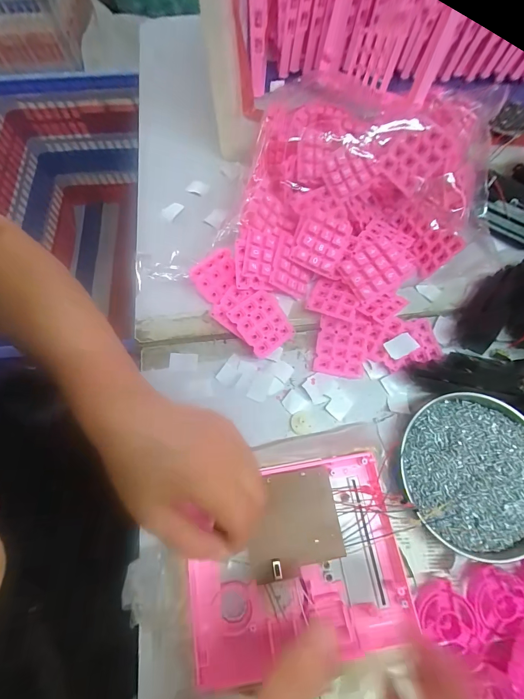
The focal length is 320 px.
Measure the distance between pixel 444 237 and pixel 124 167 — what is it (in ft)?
3.720

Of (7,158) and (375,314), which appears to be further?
(7,158)

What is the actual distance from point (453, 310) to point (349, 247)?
136mm

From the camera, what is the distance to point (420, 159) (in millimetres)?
326

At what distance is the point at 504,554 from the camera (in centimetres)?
26.9

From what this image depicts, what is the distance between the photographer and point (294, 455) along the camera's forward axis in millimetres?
283

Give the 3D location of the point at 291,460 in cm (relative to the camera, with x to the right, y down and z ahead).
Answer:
(2.6, 9.6, 27.8)

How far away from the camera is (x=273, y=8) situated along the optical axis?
1.379 ft

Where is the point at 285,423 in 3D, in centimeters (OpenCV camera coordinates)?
(2.4, 7.5, 32.5)

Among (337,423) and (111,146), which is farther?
(111,146)

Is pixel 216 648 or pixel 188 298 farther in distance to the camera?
pixel 188 298

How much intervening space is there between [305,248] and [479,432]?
0.241 metres

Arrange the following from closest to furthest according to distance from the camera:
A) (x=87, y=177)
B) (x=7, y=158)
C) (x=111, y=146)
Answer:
(x=7, y=158) → (x=111, y=146) → (x=87, y=177)

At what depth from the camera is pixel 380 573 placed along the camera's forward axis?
253 millimetres

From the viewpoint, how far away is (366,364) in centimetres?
33.7

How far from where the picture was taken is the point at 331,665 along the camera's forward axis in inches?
8.87

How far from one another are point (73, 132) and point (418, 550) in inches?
51.72

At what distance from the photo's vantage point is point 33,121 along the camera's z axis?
97.4cm

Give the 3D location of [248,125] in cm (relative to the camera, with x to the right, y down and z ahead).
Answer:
(-1.8, -30.7, 44.2)

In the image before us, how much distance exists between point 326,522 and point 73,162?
131.8 centimetres

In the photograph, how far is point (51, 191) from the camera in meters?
1.142

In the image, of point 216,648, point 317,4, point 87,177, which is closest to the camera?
point 216,648

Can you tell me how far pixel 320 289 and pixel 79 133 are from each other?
1.078m
